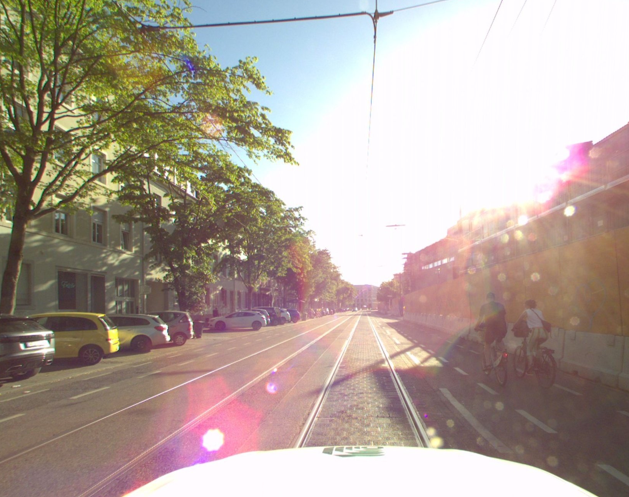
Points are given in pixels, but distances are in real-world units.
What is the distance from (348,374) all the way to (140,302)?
20274mm

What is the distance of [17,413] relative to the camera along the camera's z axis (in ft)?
20.5

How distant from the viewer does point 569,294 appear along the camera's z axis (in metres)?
8.29

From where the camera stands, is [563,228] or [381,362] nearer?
[381,362]

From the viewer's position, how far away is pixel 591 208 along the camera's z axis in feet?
55.2

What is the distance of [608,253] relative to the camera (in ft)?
22.9

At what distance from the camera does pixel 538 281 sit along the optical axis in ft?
32.2

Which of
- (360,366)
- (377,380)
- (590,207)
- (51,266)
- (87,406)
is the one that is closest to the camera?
(87,406)

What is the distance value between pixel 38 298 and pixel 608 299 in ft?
68.5

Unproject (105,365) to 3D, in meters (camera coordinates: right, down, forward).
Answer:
(-6.43, 3.63, 11.82)

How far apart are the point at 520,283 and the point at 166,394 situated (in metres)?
10.1

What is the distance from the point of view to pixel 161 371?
32.7 feet

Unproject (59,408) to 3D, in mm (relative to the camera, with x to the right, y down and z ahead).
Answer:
(-4273, 2679, 6378)

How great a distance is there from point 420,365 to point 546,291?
3.96m

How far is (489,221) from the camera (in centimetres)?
2535

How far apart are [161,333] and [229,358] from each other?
4.91 metres

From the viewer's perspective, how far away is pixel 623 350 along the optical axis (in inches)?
253

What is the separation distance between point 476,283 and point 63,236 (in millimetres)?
19537

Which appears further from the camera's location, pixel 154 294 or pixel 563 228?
pixel 154 294

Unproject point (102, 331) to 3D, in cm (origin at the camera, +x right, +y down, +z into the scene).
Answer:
(-665, 267, 1224)

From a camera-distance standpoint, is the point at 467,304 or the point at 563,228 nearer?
the point at 467,304

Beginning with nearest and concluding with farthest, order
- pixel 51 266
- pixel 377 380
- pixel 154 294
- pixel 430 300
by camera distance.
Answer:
pixel 377 380, pixel 51 266, pixel 430 300, pixel 154 294

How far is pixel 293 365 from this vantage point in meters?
9.66
